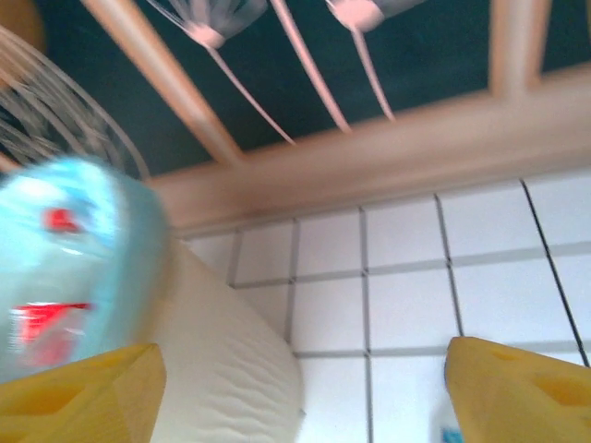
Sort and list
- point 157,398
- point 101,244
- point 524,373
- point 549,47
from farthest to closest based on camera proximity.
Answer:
1. point 549,47
2. point 101,244
3. point 157,398
4. point 524,373

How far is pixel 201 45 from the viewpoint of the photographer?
0.372 metres

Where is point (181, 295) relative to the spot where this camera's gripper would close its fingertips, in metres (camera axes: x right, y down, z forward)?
(-0.076, 0.012, 0.145)

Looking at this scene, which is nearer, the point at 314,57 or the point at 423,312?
the point at 314,57

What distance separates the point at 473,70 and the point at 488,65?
15 millimetres

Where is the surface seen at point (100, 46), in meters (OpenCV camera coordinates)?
(-0.205, -0.188, 0.380)

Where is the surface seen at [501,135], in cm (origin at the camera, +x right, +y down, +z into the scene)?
(24.9, -10.9, 43.6)

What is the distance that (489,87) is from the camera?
386 millimetres

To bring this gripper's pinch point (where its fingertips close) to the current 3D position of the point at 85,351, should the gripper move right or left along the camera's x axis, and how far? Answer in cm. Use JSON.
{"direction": "left", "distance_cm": 9.7}

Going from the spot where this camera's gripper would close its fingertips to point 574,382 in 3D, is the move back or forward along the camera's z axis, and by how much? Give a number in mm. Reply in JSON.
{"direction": "back", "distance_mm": 24}

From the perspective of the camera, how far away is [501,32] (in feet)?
1.109

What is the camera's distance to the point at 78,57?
394 mm

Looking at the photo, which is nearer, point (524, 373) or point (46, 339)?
point (524, 373)

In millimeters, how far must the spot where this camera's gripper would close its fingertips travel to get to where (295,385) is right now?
334

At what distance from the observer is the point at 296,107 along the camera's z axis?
0.428m

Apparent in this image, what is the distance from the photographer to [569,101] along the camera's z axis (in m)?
0.393

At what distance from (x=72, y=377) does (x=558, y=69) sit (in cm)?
46.5

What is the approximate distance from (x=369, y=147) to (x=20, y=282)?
406 mm

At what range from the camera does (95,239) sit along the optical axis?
0.318 meters

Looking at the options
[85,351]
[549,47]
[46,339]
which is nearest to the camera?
[85,351]

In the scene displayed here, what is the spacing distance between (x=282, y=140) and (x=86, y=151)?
11.31 inches

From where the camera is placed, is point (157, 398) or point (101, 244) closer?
point (157, 398)

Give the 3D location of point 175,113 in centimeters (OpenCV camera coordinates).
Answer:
(-14.7, -13.9, 44.9)

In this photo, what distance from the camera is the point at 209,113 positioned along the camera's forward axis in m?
0.446

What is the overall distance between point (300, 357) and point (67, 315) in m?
0.257

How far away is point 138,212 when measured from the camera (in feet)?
0.711

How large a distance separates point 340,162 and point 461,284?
0.217m
